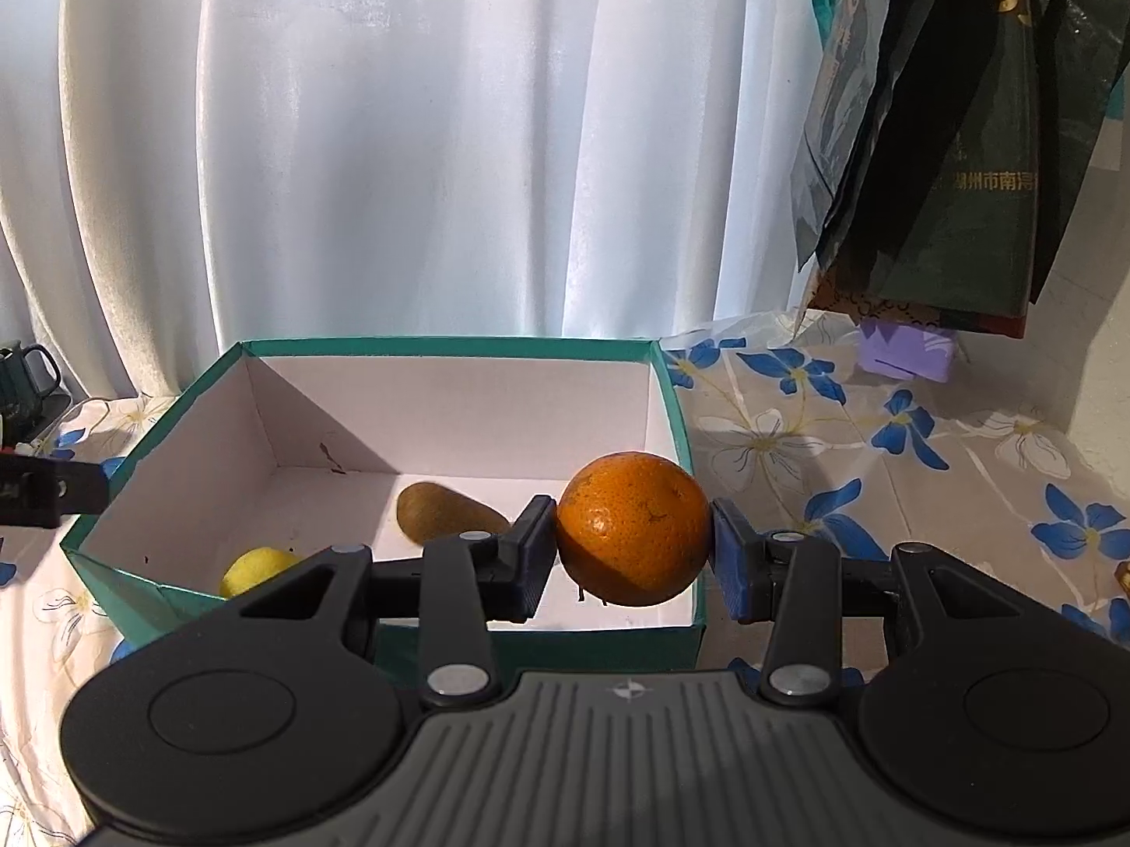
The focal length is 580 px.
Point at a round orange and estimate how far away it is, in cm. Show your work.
Location: (633, 529)
Edges: (633, 452), (633, 607)
Span in the image = 607 − 452 = 155 px
Real span ≈ 3.3 cm
Depth = focal length × real span ÷ span in the image = 580 × 3.3 ÷ 155 = 12.3 cm
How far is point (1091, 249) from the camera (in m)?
0.38
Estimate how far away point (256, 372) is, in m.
0.34
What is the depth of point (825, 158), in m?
0.36
